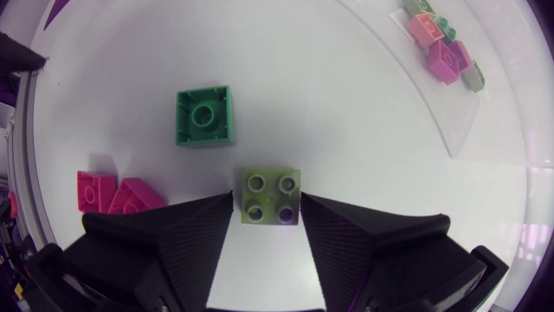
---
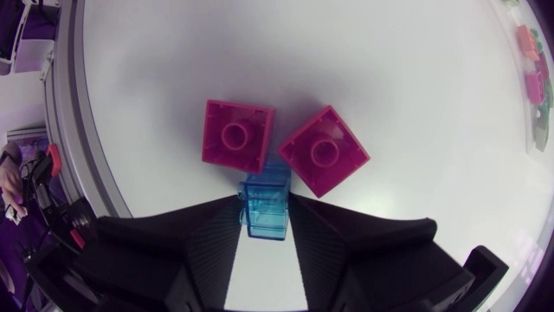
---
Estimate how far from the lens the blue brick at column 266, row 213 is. Estimated at 89 mm.
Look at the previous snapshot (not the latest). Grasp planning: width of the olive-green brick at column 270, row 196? Best guess: 31 mm.
